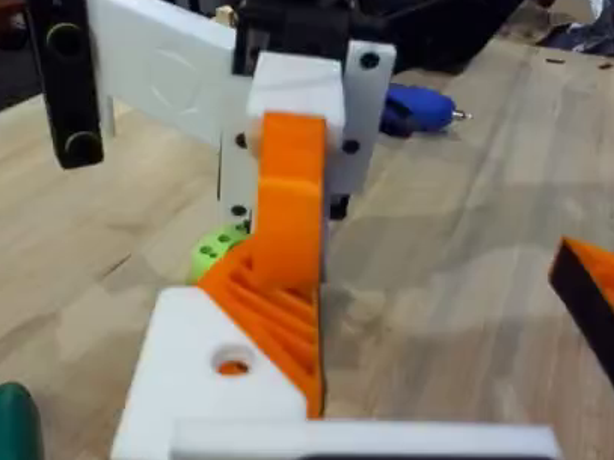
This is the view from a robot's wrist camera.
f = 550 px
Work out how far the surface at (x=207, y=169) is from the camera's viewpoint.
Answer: About 560 mm.
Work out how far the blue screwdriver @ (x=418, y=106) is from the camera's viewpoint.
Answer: About 613 mm.
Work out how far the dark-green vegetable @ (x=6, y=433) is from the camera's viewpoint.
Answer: About 285 mm.
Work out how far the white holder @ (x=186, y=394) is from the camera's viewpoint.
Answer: About 124 mm.
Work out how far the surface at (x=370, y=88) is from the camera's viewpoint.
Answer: About 222 mm.
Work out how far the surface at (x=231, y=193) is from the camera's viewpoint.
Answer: About 258 mm.
